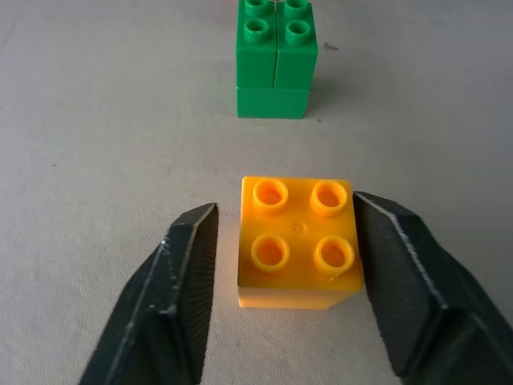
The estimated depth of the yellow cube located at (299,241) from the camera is 9 centimetres.
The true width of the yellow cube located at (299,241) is 3 centimetres.
